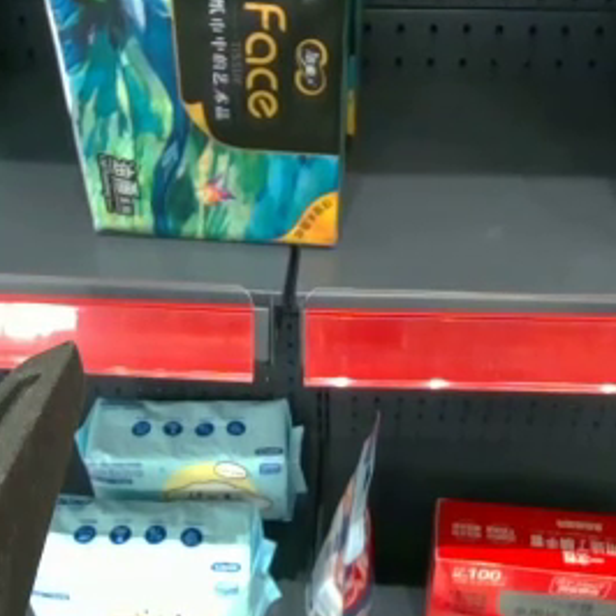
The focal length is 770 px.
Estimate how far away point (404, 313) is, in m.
0.386
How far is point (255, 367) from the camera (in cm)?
40.4
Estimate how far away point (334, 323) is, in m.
0.387
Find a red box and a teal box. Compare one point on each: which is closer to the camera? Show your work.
Red box: pixel (600, 584), depth: about 62.1 cm
Teal box: pixel (204, 52), depth: about 35.5 cm
Depths: 35.5 < 62.1
Closer: teal box
